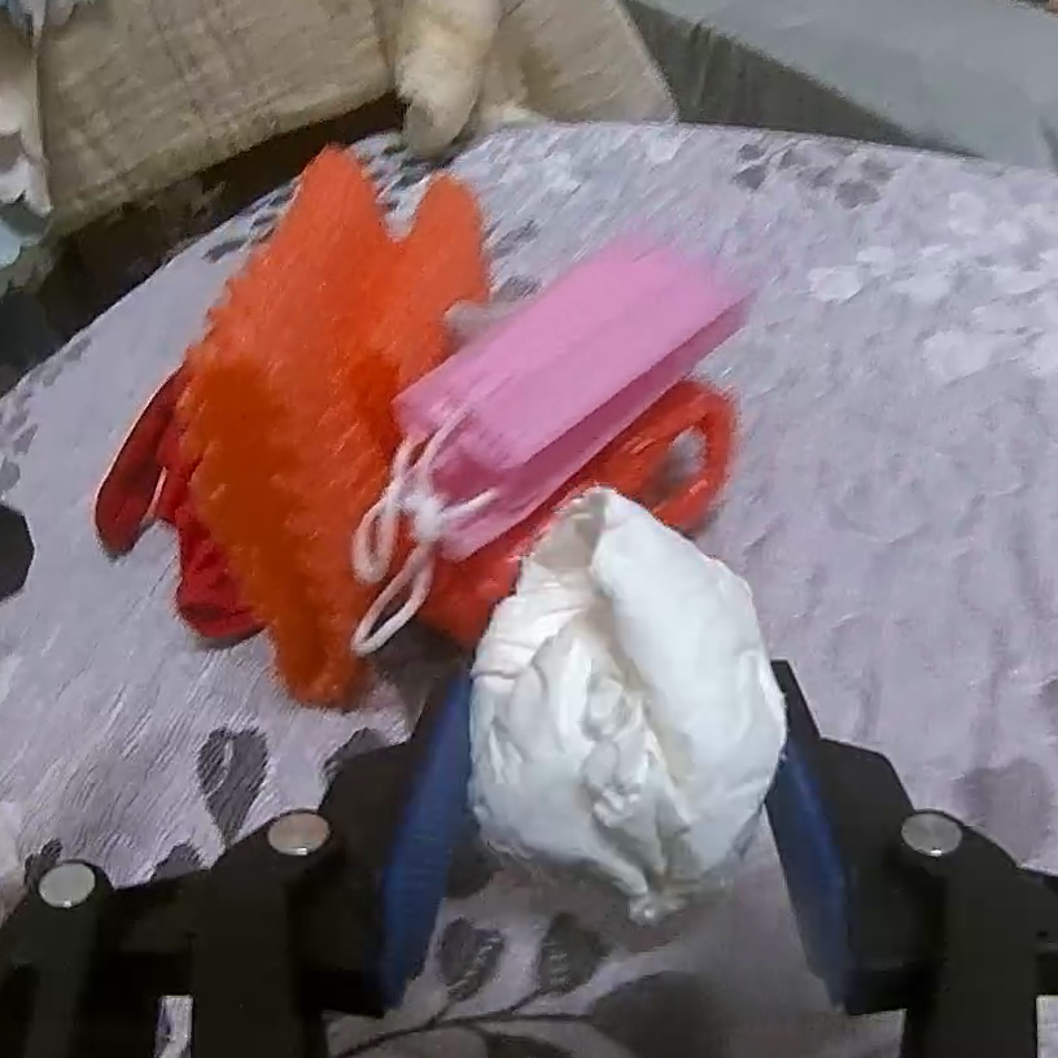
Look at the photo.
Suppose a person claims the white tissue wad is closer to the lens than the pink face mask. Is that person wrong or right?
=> Right
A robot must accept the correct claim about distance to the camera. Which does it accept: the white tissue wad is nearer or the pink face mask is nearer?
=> The white tissue wad is nearer
